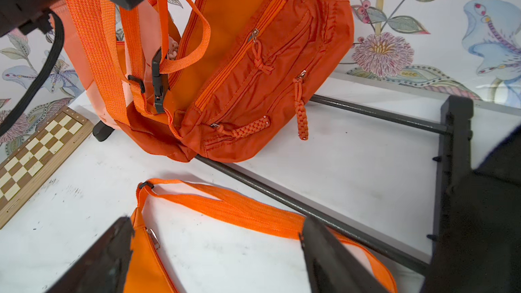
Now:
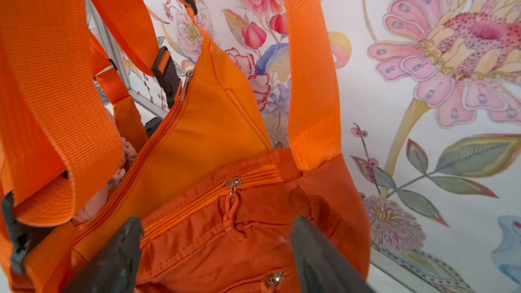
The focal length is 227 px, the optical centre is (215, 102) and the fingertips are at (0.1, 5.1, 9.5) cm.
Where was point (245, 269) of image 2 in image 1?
[281, 86]
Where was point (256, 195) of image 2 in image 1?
[271, 30]
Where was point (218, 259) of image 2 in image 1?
[262, 91]
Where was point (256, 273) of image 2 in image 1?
[288, 82]
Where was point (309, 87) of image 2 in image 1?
out of view
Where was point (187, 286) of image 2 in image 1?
[247, 117]
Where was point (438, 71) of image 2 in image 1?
out of view
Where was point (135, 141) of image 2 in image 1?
[174, 38]
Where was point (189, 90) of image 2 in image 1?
out of view
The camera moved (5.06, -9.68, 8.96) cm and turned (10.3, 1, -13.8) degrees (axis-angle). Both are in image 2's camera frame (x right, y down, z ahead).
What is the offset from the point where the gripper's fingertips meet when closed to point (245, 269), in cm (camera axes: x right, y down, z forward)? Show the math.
Match in image 1: (281, 86)
Lens distortion: small, but non-square pixels can throw off triangulation
Estimated depth ≈ 22.8 cm
Right of the camera ≈ 3.0 cm
Down from the camera ≈ 15.7 cm
Offset = (right, down, depth) − fingertips = (3.0, 15.7, 22.8) − (0.1, 5.1, 9.5) = (2.9, 10.6, 13.3) cm
Between the fingers? no
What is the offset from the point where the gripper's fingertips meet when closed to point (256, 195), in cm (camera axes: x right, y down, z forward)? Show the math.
Match in image 1: (271, 30)
Lens distortion: small, but non-square pixels can throw off triangulation
Estimated depth ≈ 22.9 cm
Right of the camera ≈ 4.1 cm
Down from the camera ≈ 8.8 cm
Offset = (right, down, depth) − fingertips = (4.1, 8.8, 22.9) − (0.1, 5.1, 9.5) = (4.0, 3.7, 13.4) cm
Between the fingers? no
